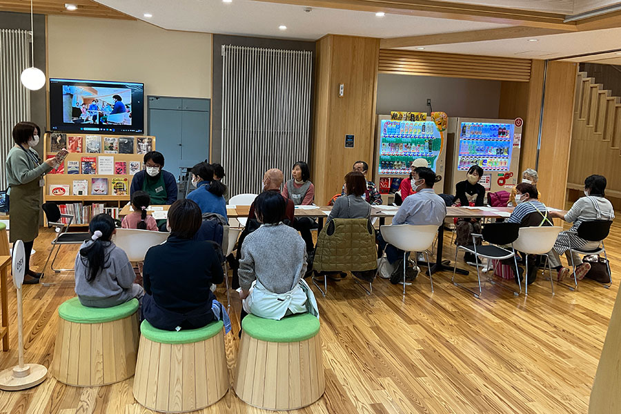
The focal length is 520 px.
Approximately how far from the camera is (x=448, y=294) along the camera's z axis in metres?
5.31

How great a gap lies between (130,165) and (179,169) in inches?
31.8

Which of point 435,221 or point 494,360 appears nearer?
point 494,360

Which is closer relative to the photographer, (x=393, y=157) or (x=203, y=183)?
(x=203, y=183)

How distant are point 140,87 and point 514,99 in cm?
629

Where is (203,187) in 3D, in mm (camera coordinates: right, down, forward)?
(-926, -171, 4523)

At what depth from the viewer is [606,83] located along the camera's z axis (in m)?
11.8

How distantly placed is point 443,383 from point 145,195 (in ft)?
9.19

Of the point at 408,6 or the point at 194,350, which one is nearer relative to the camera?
the point at 194,350

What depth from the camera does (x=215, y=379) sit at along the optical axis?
9.83 ft

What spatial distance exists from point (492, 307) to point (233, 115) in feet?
16.0

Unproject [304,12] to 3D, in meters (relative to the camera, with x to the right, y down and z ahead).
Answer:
(-0.07, -2.32, 6.22)

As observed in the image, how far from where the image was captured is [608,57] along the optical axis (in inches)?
310

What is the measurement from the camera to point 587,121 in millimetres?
11984

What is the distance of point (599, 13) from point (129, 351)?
18.5ft

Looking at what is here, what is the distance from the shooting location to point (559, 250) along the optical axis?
585 cm

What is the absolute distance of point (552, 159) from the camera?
8.94m

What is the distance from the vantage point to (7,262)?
343 centimetres

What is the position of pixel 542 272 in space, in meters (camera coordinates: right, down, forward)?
(2.79, 0.78, 6.26)

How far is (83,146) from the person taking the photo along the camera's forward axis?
294 inches

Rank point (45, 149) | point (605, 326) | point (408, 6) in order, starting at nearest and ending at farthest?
1. point (605, 326)
2. point (408, 6)
3. point (45, 149)

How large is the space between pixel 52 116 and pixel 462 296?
606 centimetres

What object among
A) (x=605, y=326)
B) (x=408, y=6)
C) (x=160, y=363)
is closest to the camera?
(x=160, y=363)
